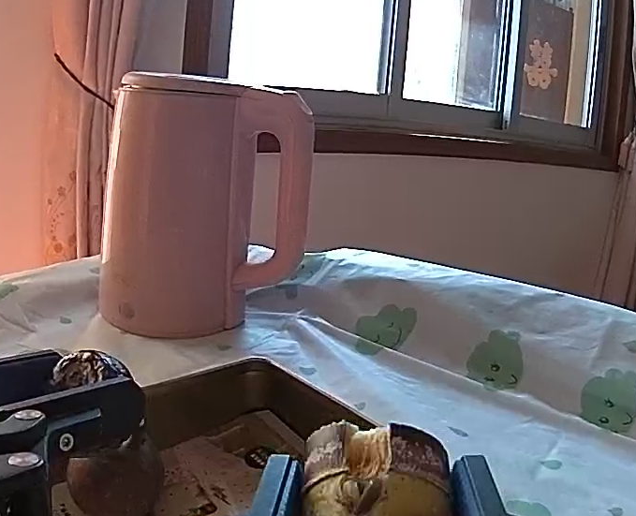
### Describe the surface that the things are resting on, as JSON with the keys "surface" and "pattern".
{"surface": "table with a white cover", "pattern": "green smiling cloud shapes"}

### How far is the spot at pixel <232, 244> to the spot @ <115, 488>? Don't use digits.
twenty-eight centimetres

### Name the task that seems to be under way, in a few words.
picking up or handling brownish items

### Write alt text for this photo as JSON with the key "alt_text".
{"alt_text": "Dark gripper jaws near brownish objects and a tray, with a pink kettle behind them by a window"}

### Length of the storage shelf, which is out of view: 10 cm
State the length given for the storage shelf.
10 cm

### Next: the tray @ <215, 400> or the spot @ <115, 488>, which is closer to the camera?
the spot @ <115, 488>

